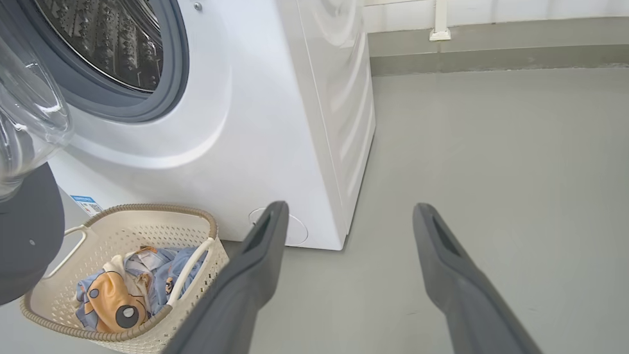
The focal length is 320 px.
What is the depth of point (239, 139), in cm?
41.9
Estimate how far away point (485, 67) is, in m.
0.96
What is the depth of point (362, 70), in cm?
64.7
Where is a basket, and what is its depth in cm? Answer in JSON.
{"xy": [128, 226], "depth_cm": 57.5}
